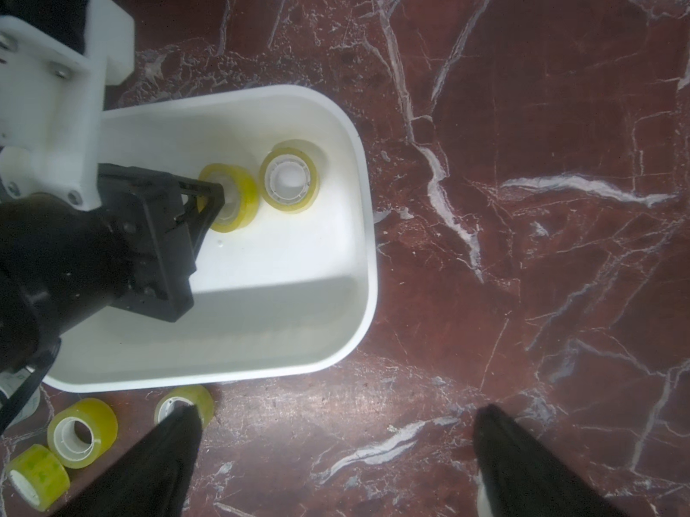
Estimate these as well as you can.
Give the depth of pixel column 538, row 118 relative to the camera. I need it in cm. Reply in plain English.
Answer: From the lens, pixel column 538, row 118 is about 23 cm away.
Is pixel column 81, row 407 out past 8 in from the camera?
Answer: Yes
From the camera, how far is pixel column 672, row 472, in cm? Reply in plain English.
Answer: From the lens, pixel column 672, row 472 is about 25 cm away.
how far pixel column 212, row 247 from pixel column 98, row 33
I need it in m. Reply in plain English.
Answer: Pixel column 212, row 247 and pixel column 98, row 33 are 0.15 m apart.
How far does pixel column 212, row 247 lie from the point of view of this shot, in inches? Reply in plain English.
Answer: Pixel column 212, row 247 is at a depth of 9 in.
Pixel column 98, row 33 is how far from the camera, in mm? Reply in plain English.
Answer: Pixel column 98, row 33 appears at a camera distance of 119 mm.
